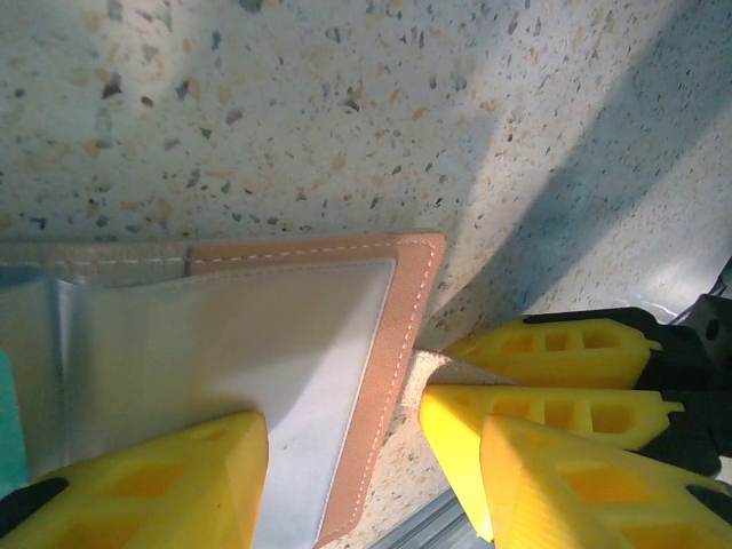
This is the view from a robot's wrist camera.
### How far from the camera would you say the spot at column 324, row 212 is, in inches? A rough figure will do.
4 in

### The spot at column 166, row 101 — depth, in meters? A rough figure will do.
0.06 m

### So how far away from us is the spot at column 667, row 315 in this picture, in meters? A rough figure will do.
0.38 m

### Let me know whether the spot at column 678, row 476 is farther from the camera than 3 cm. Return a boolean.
true

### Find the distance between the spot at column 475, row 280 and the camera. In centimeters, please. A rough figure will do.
14 cm

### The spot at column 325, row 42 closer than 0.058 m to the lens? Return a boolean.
false

